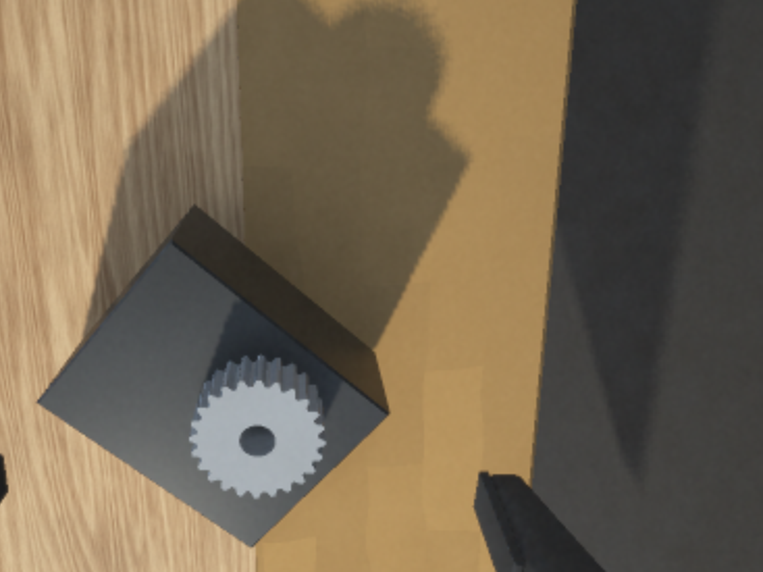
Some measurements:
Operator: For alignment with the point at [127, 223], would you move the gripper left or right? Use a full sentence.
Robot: Horizontally, the point at [127, 223] is offset from the gripper to the left.
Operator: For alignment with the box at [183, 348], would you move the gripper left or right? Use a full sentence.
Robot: Horizontally, the box is offset from the gripper to the left.
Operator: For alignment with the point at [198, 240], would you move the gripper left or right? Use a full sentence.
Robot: Horizontally, the point at [198, 240] is offset from the gripper to the left.
